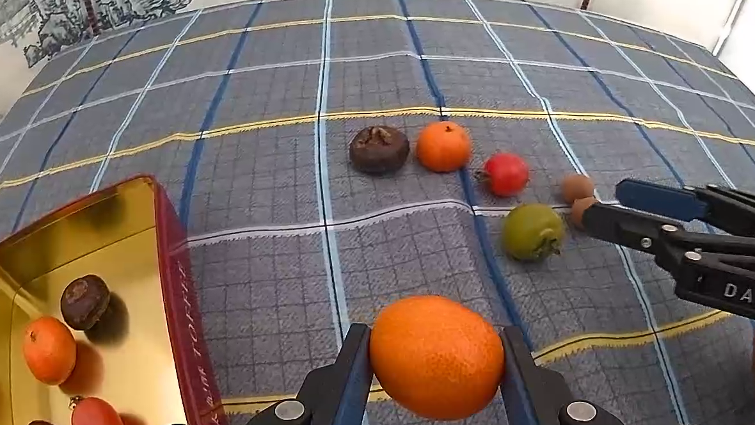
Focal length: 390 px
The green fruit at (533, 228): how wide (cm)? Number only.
3.9

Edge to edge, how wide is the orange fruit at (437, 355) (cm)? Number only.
3.8

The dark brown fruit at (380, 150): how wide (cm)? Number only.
4.3

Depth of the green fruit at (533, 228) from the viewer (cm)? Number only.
22.6

